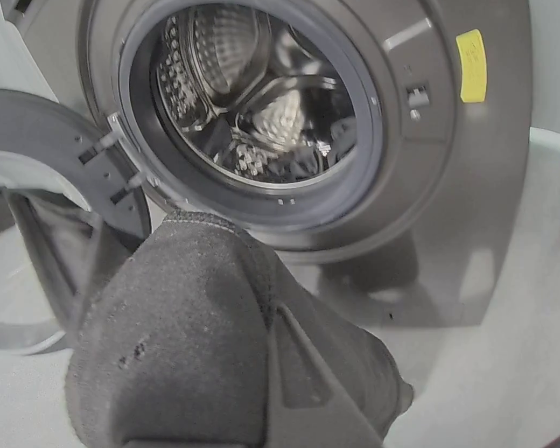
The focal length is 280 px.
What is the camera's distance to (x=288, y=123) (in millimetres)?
613

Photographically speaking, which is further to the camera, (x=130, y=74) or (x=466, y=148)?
(x=130, y=74)

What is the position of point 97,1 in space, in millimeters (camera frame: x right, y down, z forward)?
(-202, -238, 204)

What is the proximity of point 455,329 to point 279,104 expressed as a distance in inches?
22.44

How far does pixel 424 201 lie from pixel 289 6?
0.761 ft

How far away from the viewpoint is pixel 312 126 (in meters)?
0.602

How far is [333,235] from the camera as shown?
38.5cm

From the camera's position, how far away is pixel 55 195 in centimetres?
32.8

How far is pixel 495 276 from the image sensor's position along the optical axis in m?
0.338

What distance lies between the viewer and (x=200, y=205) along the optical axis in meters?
0.424

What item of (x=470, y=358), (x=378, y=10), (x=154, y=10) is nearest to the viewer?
(x=378, y=10)

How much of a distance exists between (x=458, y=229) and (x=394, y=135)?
14.1cm

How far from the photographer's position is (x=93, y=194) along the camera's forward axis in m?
0.355

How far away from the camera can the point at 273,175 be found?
50.7 centimetres

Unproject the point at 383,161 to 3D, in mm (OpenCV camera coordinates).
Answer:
(103, -58, 267)

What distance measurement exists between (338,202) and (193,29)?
488 mm

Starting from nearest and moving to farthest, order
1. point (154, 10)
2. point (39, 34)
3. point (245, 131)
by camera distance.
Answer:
point (154, 10) < point (39, 34) < point (245, 131)

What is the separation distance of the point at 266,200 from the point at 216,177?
0.091 metres

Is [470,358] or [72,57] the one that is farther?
[470,358]

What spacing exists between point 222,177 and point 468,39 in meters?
0.383

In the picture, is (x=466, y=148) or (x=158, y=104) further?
(x=158, y=104)

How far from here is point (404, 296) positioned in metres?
0.428

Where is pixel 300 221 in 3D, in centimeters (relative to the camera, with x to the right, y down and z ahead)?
(2.7, -0.3, 37.7)
